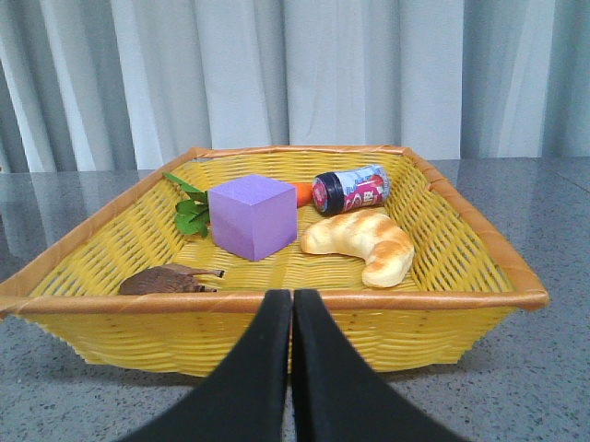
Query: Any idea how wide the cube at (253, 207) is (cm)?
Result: 7.9 cm
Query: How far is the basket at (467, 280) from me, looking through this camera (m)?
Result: 0.286 m
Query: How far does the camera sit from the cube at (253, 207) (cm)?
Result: 38.5 cm
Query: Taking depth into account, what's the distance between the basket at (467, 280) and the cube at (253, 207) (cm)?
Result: 18.0 cm
